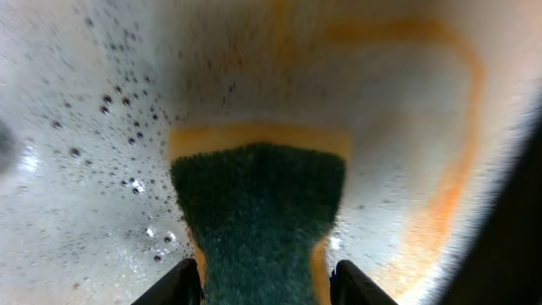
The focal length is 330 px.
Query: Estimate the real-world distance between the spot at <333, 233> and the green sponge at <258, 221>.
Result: 1.1 in.
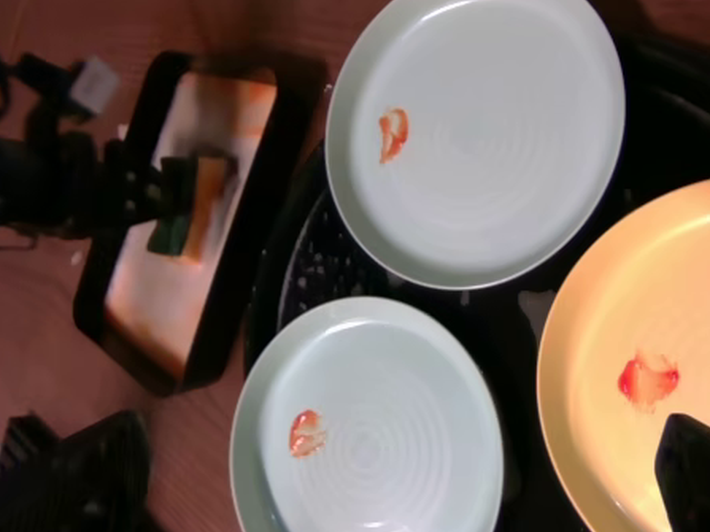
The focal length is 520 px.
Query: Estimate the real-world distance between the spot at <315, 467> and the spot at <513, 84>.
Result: 10.5 in.
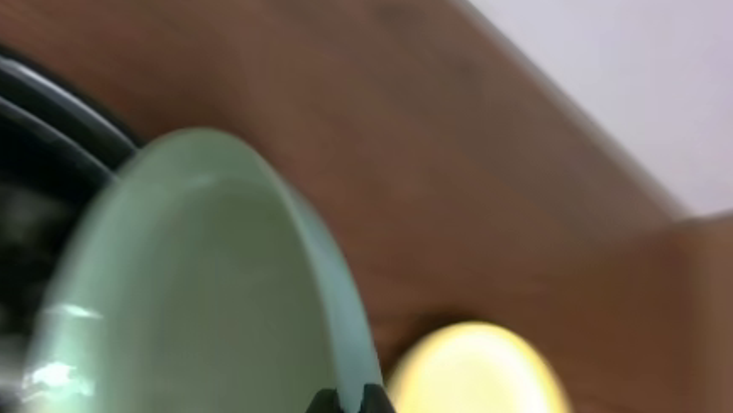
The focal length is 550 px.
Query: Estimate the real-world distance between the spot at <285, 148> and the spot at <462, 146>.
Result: 7.6 in.
